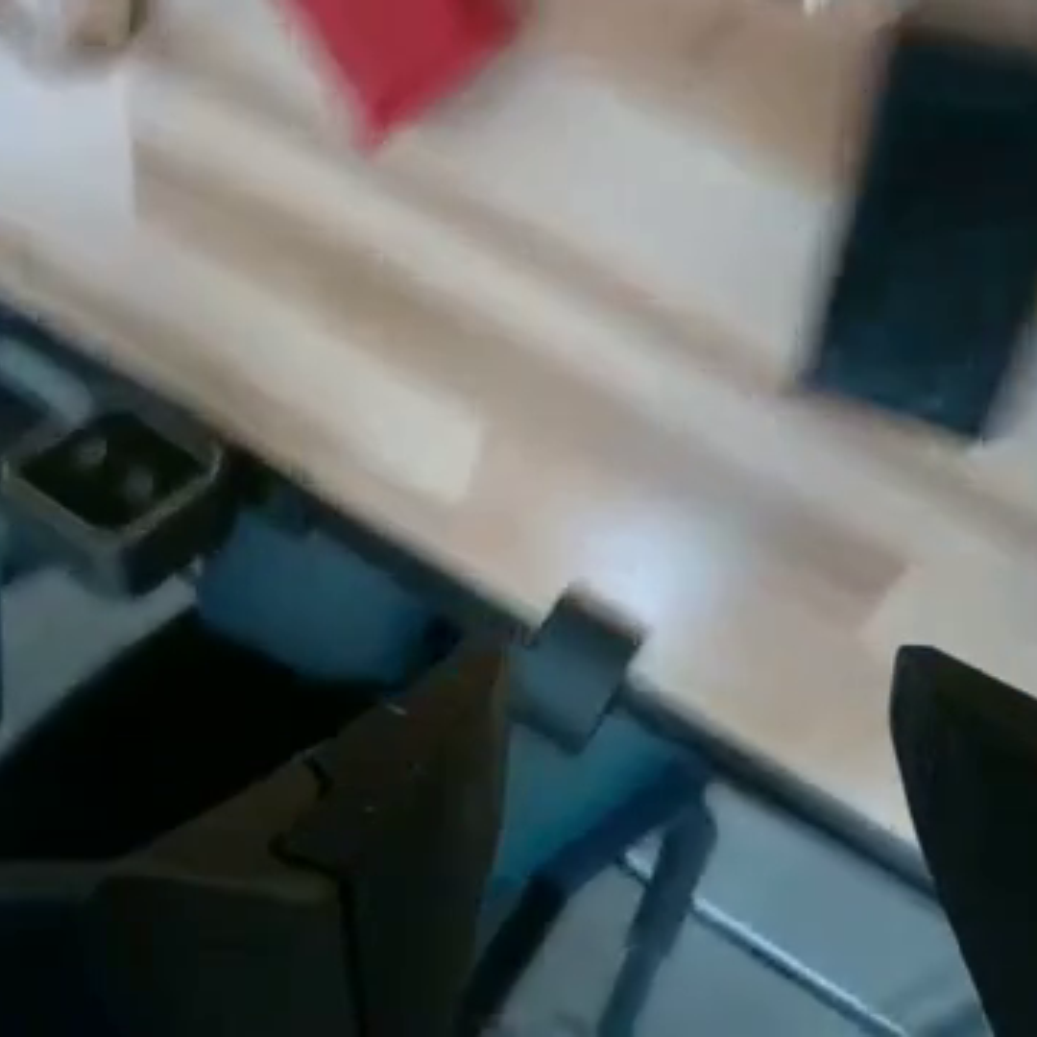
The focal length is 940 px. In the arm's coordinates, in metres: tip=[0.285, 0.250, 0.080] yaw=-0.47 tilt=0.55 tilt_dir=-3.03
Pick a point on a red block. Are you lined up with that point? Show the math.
Red block: pixel (398, 53)
Where the gripper would land: (878, 395)
Error right in the image: about -0.092 m
Error up in the image: about 0.047 m
Image right, in the arm's axes = (cos(yaw), sin(yaw)) = (cos(-0.47), sin(-0.47)) = (0.892, -0.453)
Image up, in the arm's axes = (-sin(yaw), cos(yaw)) = (0.453, 0.892)
Move = error right * image right + error up * image up = -0.092 * (0.892, -0.453) + 0.047 * (0.453, 0.892) = (-0.061, 0.084) m
New position = tip + move = (0.285, 0.250) + (-0.061, 0.084) = (0.224, 0.334) m
Length of the move = sqrt((-0.061)^2 + 0.084^2) = 0.104 m
Lined up (within 0.02 m)? 0.104 >= 0.02, so no
